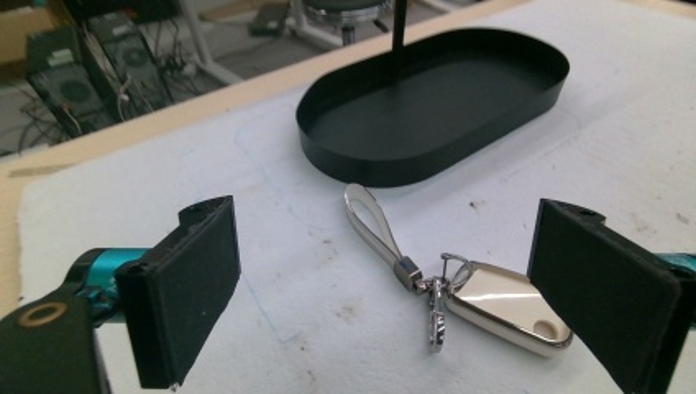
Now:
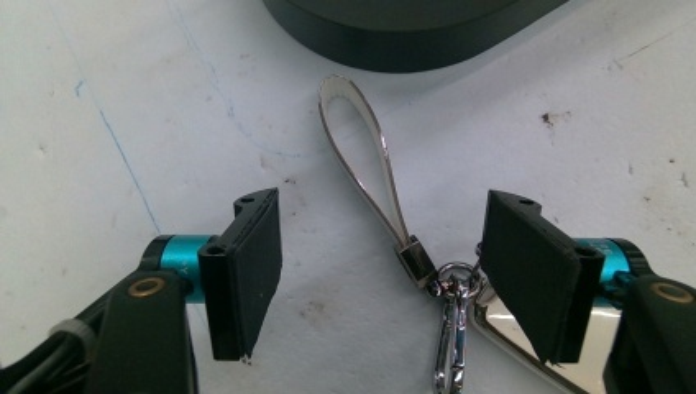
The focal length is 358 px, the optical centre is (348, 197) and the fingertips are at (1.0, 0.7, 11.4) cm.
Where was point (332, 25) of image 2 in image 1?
[349, 160]
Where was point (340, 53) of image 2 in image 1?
[355, 176]
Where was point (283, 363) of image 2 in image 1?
[326, 347]
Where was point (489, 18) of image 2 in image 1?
[436, 154]
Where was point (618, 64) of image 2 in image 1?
[504, 179]
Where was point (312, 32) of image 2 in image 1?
[338, 166]
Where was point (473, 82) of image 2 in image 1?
[429, 191]
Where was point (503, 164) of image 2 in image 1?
[452, 227]
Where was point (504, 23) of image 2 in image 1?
[443, 159]
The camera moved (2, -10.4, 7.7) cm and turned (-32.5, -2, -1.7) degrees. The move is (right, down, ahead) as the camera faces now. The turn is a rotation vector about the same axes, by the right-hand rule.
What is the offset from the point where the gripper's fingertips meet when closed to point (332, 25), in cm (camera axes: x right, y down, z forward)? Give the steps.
Same point in image 1: (349, 160)
Lens distortion: small
With the camera's turn undone = (349, 160) rotated by (32.5, 2, 1.7) degrees = (369, -87)
Shift in y = -87 − 25 = -112 px
Pixels from centre = -87 − 197 = -284 px
Depth = (focal length × move down − pixels from centre × move ahead) / shift = (358 × (-10.4) − (-284) × 7.7) / (-112) = (-3723.2 − (-2186.8)) / (-112) = -1536.4 / (-112) = 13.7 cm
Right of the camera = (x − centre x) × depth / focal length = (332 − 348) × 13.7 / 358 = -0.6 cm
Down from the camera = (y − centre y) × depth / focal length = (25 − 197) × 13.7 / 358 = -6.6 cm
From the fingertips = (right, down, depth) − fingertips = (-0.6, -6.6, 13.7) − (1.0, 0.7, 11.4) = (-1.6, -7.3, 2.3) cm
Would the fingertips close on that exact spot? no
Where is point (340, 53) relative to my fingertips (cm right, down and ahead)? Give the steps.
Same point in image 1: (355, 176)
Lens distortion: small
With the camera's turn undone = (355, 176) rotated by (32.5, 2, 1.7) degrees = (375, -61)
Shift in y = -61 − 53 = -114 px
Pixels from centre = -61 − 197 = -258 px
Depth = (focal length × move down − pixels from centre × move ahead) / shift = (358 × (-10.4) − (-258) × 7.7) / (-114) = (-3723.2 − (-1986.6)) / (-114) = -1736.6 / (-114) = 15.2 cm
Right of the camera = (x − centre x) × depth / focal length = (340 − 348) × 15.2 / 358 = -0.3 cm
Down from the camera = (y − centre y) × depth / focal length = (53 − 197) × 15.2 / 358 = -6.1 cm
From the fingertips = (right, down, depth) − fingertips = (-0.3, -6.1, 15.2) − (1.0, 0.7, 11.4) = (-1.3, -6.8, 3.8) cm
Would the fingertips close on that exact spot? no
